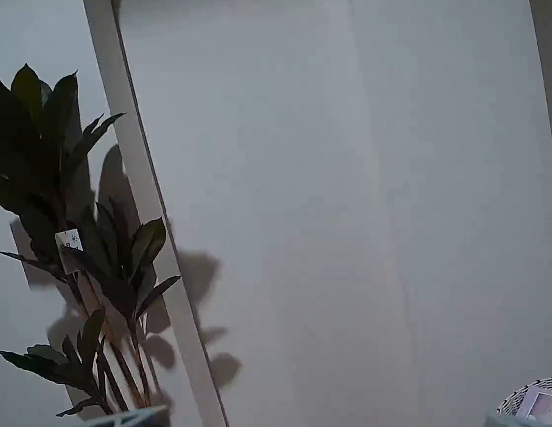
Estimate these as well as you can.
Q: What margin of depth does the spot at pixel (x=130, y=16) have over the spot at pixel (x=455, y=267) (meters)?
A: 0.29 metres
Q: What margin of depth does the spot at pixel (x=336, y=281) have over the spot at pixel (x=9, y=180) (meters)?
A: 0.31 metres
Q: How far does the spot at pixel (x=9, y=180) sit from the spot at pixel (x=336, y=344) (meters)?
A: 1.18 metres
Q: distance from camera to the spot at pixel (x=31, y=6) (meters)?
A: 1.57 metres
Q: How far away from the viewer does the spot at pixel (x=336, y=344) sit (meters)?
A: 1.71 metres
